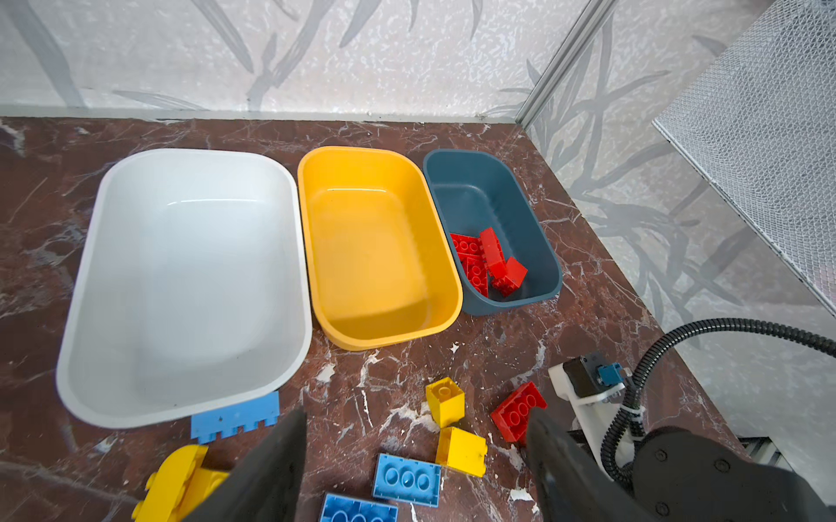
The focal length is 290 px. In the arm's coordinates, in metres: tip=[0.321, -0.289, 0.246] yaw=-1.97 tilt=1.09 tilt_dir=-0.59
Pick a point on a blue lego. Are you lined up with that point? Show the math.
Blue lego: at (222, 421)
Going straight down, the gripper lands at: (331, 457)
Error right in the image ≈ -0.093 m
Error up in the image ≈ 0.023 m
Image right, in the arm's axes = (cos(yaw), sin(yaw)) = (cos(-1.97), sin(-1.97)) = (-0.389, -0.921)
Image up, in the arm's axes = (-sin(yaw), cos(yaw)) = (0.921, -0.389)
Move = error right × image right + error up × image up = -0.093 × (-0.389, -0.921) + 0.023 × (0.921, -0.389) = (0.057, 0.077) m
Goal = tip + move = (0.321, -0.289) + (0.057, 0.077) = (0.378, -0.212) m
Length of the move = √(0.057² + 0.077²) = 0.096 m
Lined up (within 0.02 m)? 0.096 ≥ 0.02, so no
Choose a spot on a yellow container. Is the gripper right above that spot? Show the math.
Yellow container: at (381, 267)
Going straight down, the gripper lands at: (331, 457)
Error right in the image ≈ 0.036 m
Error up in the image ≈ 0.198 m
Image right, in the arm's axes = (cos(yaw), sin(yaw)) = (cos(-1.97), sin(-1.97)) = (-0.389, -0.921)
Image up, in the arm's axes = (-sin(yaw), cos(yaw)) = (0.921, -0.389)
Move = error right × image right + error up × image up = 0.036 × (-0.389, -0.921) + 0.198 × (0.921, -0.389) = (0.168, -0.110) m
Goal = tip + move = (0.321, -0.289) + (0.168, -0.110) = (0.489, -0.399) m
Length of the move = √(0.168² + (-0.110)²) = 0.201 m
Lined up (within 0.02 m)? 0.201 ≥ 0.02, so no
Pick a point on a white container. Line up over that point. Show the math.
White container: at (187, 334)
Going straight down, the gripper lands at: (331, 457)
Error right in the image ≈ -0.151 m
Error up in the image ≈ 0.095 m
Image right, in the arm's axes = (cos(yaw), sin(yaw)) = (cos(-1.97), sin(-1.97)) = (-0.389, -0.921)
Image up, in the arm's axes = (-sin(yaw), cos(yaw)) = (0.921, -0.389)
Move = error right × image right + error up × image up = -0.151 × (-0.389, -0.921) + 0.095 × (0.921, -0.389) = (0.146, 0.102) m
Goal = tip + move = (0.321, -0.289) + (0.146, 0.102) = (0.467, -0.187) m
Length of the move = √(0.146² + 0.102²) = 0.178 m
Already lined up (within 0.02 m)? 0.178 ≥ 0.02, so no
